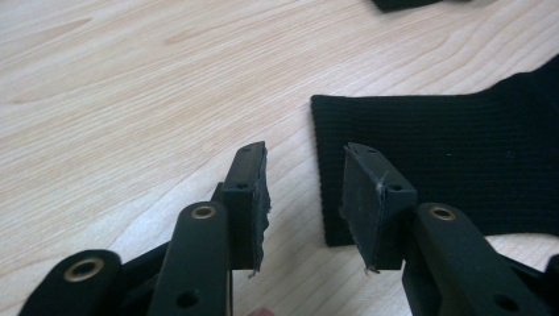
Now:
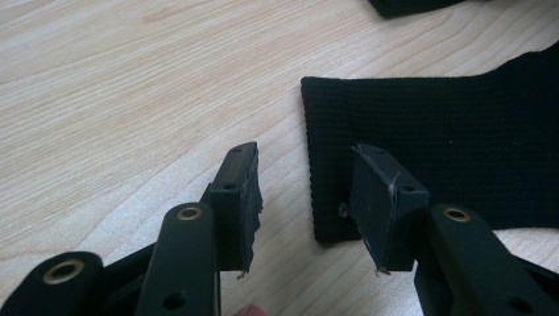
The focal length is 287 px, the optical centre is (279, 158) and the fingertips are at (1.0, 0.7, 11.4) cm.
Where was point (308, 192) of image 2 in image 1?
[319, 201]
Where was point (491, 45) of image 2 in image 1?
[484, 66]
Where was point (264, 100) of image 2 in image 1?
[276, 116]
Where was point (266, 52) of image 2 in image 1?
[278, 71]
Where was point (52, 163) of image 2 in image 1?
[82, 173]
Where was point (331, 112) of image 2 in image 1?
[338, 127]
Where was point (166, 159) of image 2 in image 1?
[187, 170]
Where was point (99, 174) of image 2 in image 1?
[125, 183]
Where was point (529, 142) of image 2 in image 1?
[521, 155]
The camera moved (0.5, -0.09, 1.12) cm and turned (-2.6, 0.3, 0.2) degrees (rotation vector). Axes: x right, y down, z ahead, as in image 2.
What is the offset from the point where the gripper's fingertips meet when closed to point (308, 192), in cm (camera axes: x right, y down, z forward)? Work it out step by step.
Match in image 1: (319, 201)
Lens distortion: small
Corrected for the turn = (319, 201) rotated by (2.6, -0.3, -0.2) degrees = (317, 188)
Shift in x = 317 - 308 = 9 px, too small to triangulate
Estimated depth ≈ 11.8 cm
Right of the camera = (x - centre x) * depth / focal length = (308 - 279) * 11.8 / 287 = 1.2 cm
Down from the camera = (y - centre y) * depth / focal length = (192 - 158) * 11.8 / 287 = 1.4 cm
From the fingertips = (right, down, depth) - fingertips = (1.2, 1.4, 11.8) - (1.0, 0.7, 11.4) = (0.2, 0.7, 0.4) cm
Would the fingertips close on that exact spot? yes
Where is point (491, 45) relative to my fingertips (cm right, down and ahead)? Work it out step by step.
Match in image 1: (484, 66)
Lens distortion: small
Corrected for the turn = (484, 66) rotated by (2.6, -0.3, -0.2) degrees = (485, 51)
Shift in x = 485 - 491 = -6 px, too small to triangulate
Estimated depth ≈ 15.1 cm
Right of the camera ≈ 11.3 cm
Down from the camera ≈ -6.0 cm
From the fingertips = (right, down, depth) - fingertips = (11.3, -6.0, 15.1) - (1.0, 0.7, 11.4) = (10.3, -6.7, 3.7) cm
Would the fingertips close on that exact spot? no
